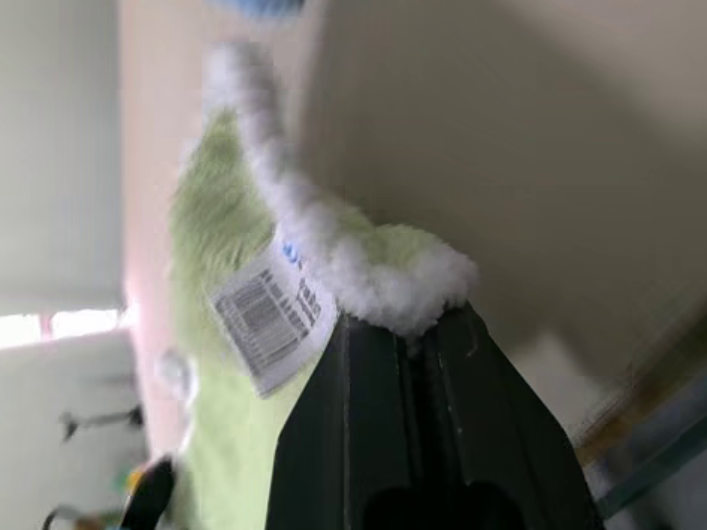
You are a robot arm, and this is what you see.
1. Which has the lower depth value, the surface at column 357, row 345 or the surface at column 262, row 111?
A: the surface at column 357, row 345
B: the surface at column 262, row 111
A
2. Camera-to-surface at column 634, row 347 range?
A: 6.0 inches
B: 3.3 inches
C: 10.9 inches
B
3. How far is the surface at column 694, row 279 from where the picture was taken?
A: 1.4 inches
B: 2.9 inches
B
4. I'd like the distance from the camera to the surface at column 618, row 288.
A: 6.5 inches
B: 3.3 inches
B
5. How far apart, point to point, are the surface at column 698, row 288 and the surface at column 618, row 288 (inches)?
0.4 inches
